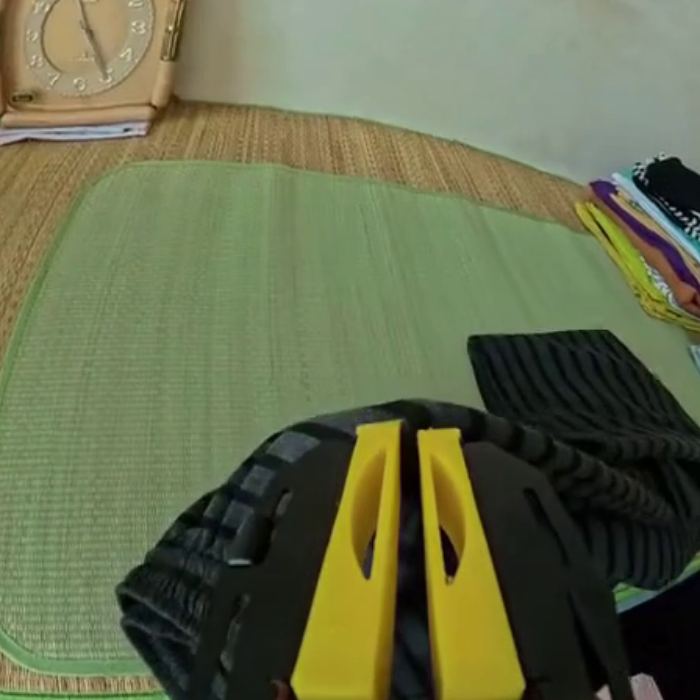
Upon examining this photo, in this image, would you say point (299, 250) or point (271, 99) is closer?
point (299, 250)

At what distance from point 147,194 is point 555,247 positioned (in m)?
0.919

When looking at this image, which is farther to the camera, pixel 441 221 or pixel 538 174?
pixel 538 174

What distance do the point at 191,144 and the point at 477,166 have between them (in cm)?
74.9

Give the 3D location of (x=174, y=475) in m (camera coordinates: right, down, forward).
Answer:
(-0.202, 0.134, 0.466)

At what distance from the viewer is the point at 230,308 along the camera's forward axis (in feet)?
2.104

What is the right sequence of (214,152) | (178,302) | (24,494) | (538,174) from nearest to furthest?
(24,494)
(178,302)
(214,152)
(538,174)

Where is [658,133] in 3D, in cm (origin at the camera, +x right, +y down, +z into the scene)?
(101.0, -80.6, 120.4)

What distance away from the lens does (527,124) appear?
1.200 metres

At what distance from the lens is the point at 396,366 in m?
0.648

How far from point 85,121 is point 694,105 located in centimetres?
177.0

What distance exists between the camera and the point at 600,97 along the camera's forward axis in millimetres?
1122

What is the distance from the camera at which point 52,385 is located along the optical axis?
49.7cm

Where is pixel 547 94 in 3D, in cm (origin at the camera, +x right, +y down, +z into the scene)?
(54.5, -78.3, 112.4)

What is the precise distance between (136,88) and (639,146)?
4.932ft

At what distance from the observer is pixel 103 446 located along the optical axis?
466mm

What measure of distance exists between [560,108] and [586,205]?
313 mm

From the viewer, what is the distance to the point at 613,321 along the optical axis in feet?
2.971

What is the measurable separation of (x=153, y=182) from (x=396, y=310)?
53.2cm

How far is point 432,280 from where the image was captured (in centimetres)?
79.8

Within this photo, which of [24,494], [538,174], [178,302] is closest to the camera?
[24,494]

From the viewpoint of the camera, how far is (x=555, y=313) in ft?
2.787
